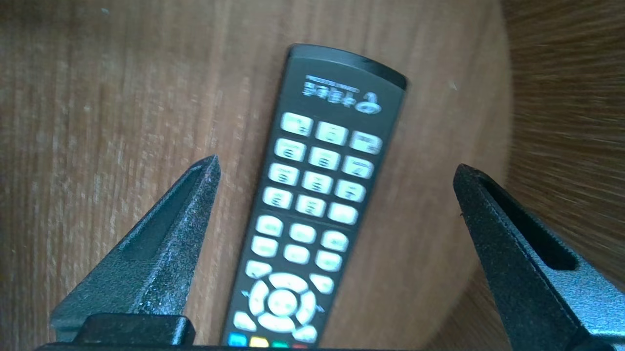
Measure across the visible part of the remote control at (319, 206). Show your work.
Real span ≈ 4.6 cm
Edges: (257, 191), (362, 217)
Span in the image = sqrt((362 - 257)^2 + (217 - 191)^2) = 108 px
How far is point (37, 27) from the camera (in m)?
0.132
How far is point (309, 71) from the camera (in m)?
0.119
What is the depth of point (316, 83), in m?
0.121
